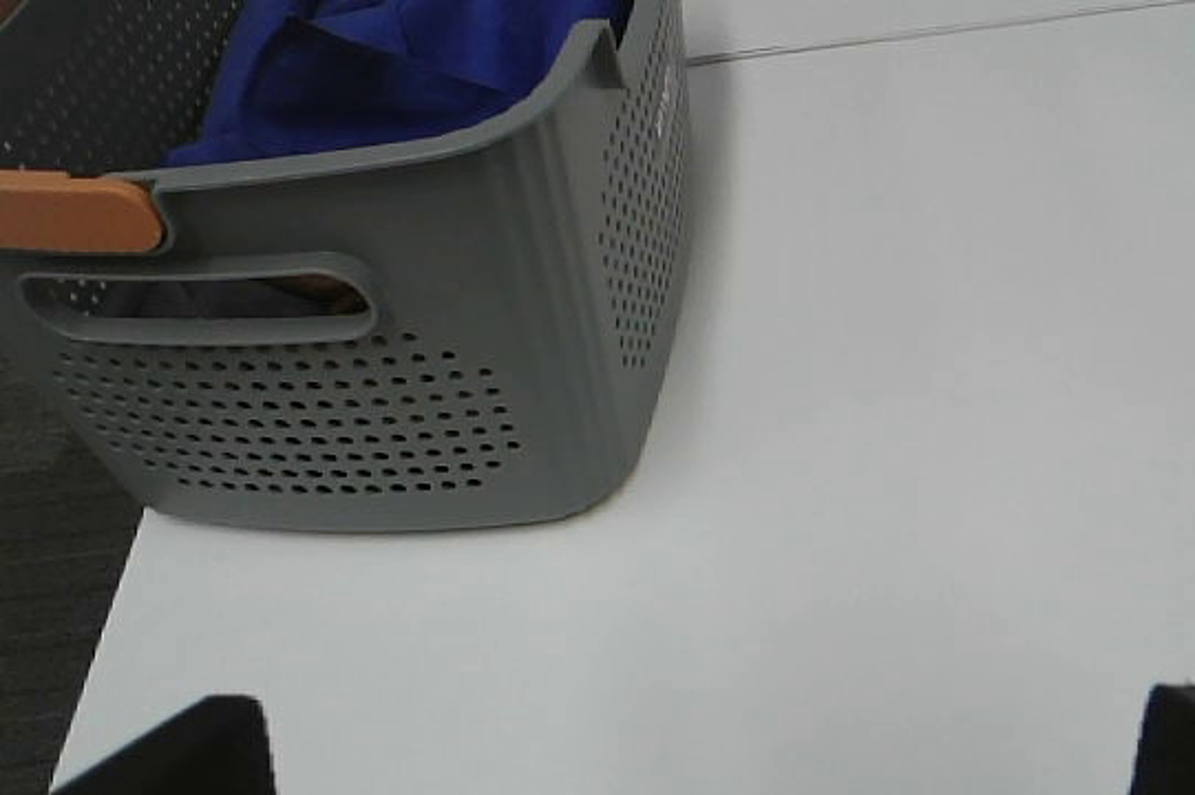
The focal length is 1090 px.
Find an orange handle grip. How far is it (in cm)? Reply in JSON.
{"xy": [78, 215], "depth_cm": 32.2}
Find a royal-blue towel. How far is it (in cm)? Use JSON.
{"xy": [409, 67], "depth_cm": 50.9}
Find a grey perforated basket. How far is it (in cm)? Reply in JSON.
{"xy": [400, 398], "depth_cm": 39.5}
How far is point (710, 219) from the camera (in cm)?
59.3
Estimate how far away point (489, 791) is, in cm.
39.1
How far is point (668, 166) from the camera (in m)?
0.501
